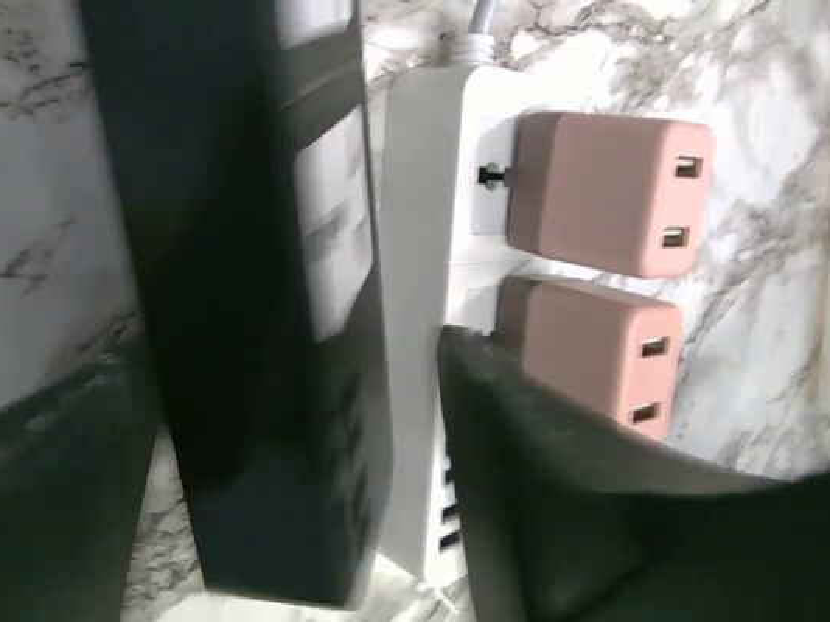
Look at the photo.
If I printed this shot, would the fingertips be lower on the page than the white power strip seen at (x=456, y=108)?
yes
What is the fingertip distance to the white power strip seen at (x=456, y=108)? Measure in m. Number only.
0.077
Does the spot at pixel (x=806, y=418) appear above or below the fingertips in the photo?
below
